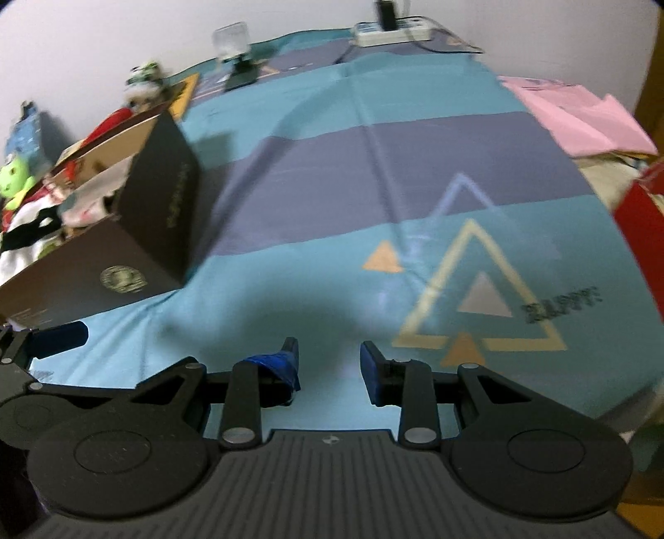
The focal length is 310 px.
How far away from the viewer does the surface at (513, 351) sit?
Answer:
It's roughly 19.5 cm from the lens.
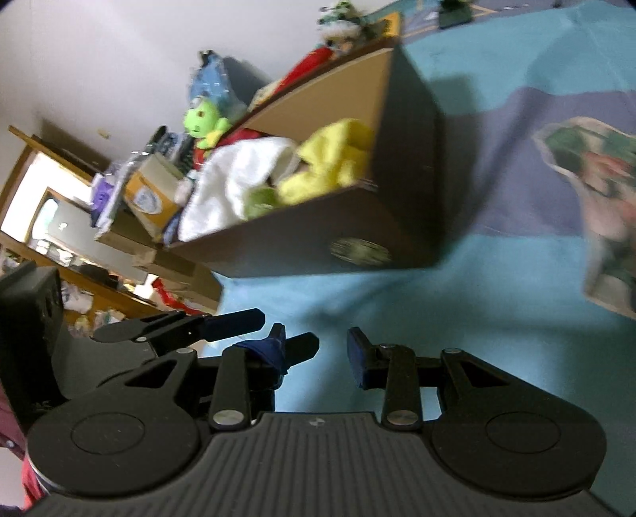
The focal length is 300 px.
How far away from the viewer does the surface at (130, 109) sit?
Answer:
It's roughly 101.7 cm from the lens.
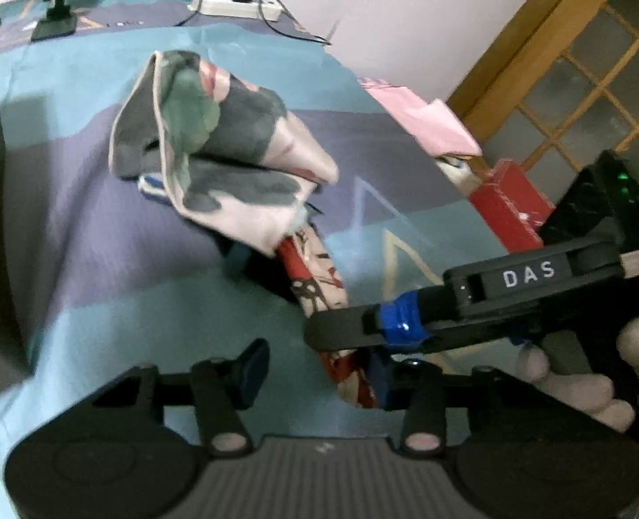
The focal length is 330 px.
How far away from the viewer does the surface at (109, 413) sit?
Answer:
It's roughly 6.1 cm from the lens.
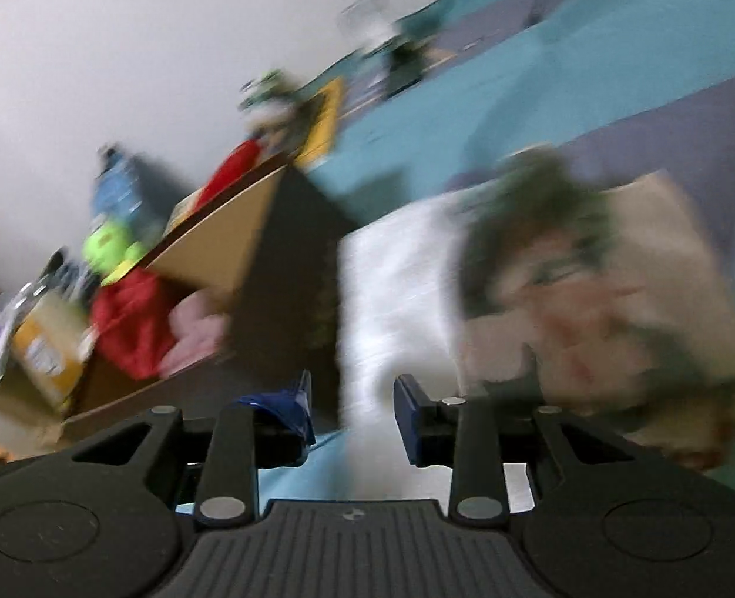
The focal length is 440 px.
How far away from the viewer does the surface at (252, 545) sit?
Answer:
It's roughly 5.0 cm from the lens.
